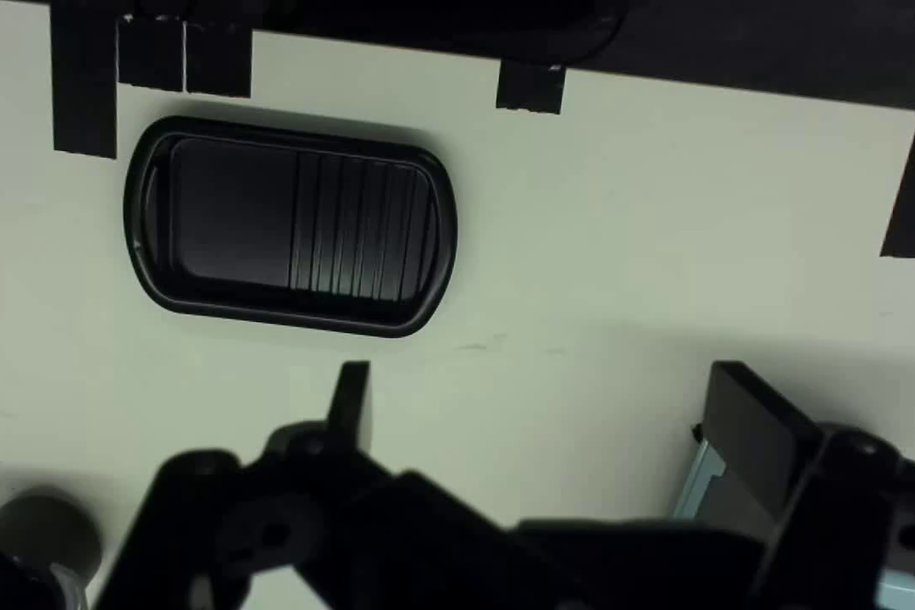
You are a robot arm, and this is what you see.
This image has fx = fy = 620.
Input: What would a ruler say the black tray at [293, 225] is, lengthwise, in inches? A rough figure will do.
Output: approximately 10 in
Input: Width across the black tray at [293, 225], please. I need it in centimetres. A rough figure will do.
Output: approximately 15 cm
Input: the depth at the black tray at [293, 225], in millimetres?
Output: approximately 505 mm
